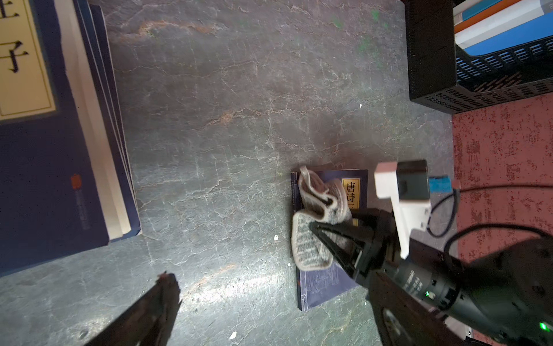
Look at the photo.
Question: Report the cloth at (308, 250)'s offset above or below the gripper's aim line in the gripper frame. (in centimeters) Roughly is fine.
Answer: 13 centimetres down

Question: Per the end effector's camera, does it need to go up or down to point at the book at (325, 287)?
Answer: Down

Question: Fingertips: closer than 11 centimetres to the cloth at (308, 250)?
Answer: No

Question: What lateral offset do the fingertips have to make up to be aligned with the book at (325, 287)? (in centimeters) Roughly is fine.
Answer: 8 centimetres right

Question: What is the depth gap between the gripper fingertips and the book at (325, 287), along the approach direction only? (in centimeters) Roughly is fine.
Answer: 13 centimetres

